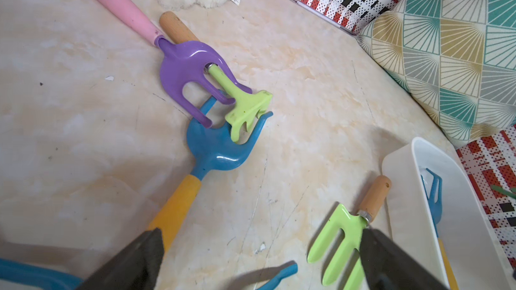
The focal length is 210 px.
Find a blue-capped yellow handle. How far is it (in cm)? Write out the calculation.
Pixel: (171, 216)
Edge pixels: (164, 205), (185, 217)
Apparent size = √((185 − 164)² + (217 − 205)²) = 24 px
Real size ≈ 2.0 cm
Distance = focal length × real size / apparent size = 210 × 2.0 / 24 = 17.5 cm
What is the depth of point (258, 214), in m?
0.231
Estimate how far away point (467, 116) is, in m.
0.513
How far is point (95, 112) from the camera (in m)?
0.196
